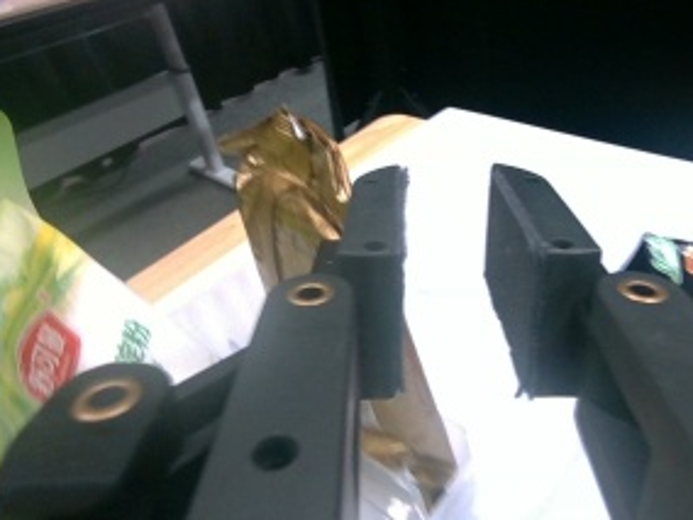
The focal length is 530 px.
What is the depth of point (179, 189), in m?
1.833
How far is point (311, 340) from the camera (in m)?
0.066
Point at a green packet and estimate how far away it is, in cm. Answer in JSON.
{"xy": [15, 313], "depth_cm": 15.8}
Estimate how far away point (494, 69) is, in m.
1.233
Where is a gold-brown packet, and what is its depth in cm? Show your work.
Location: (291, 172)
Endpoints: (240, 210), (347, 174)
Apparent span = √((347 − 240)² + (210 − 174)²) = 113 px
Physical span ≈ 3.7 cm
Depth = focal length × physical span / apparent span = 530 × 3.7 / 113 = 17.4 cm
